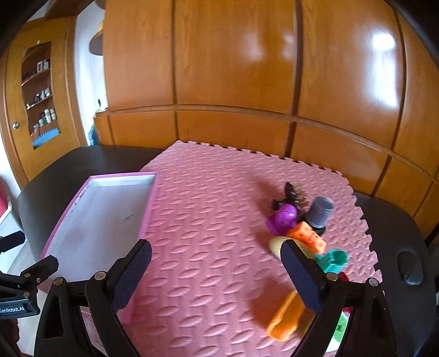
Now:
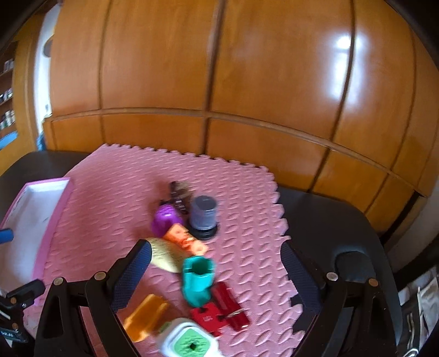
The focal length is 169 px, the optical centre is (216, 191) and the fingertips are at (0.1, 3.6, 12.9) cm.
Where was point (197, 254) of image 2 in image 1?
[320, 249]
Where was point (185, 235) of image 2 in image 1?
[311, 232]
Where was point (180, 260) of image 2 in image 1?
[310, 256]
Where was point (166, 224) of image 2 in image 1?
[290, 223]
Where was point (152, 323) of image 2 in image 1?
[296, 320]
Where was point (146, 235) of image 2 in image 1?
[268, 234]
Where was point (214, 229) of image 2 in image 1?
[324, 227]
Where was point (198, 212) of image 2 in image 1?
[321, 211]
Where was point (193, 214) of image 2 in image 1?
[315, 213]
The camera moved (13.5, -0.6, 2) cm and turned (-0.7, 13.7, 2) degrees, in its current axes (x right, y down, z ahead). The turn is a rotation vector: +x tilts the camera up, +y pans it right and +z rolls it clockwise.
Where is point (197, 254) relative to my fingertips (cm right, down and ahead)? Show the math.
In image 1: (320, 249)
Lens distortion: too large to triangulate
Estimated depth ≈ 23.0 cm
Right of the camera ≈ -2.6 cm
Down from the camera ≈ 9.0 cm
From the fingertips = (right, down, depth) − fingertips = (-2.6, 9.0, 23.0) − (0.1, 3.6, 12.9) = (-2.7, 5.4, 10.1) cm
Would closing now pinch that exact spot? no
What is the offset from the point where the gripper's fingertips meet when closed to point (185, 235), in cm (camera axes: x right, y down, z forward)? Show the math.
In image 1: (311, 232)
Lens distortion: too large to triangulate
Estimated depth ≈ 23.2 cm
Right of the camera ≈ -4.4 cm
Down from the camera ≈ 6.2 cm
From the fingertips = (right, down, depth) − fingertips = (-4.4, 6.2, 23.2) − (0.1, 3.6, 12.9) = (-4.5, 2.6, 10.3) cm
Would closing now pinch that exact spot? no
